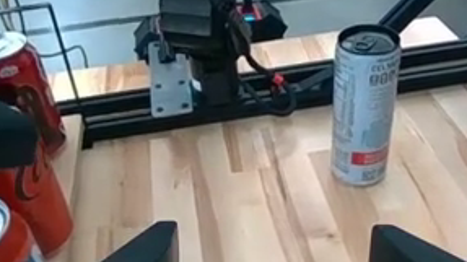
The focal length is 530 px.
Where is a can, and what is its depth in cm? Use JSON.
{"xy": [370, 43], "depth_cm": 46.3}
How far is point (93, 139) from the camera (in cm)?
63.8
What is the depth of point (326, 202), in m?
0.529
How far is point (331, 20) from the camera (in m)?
2.725
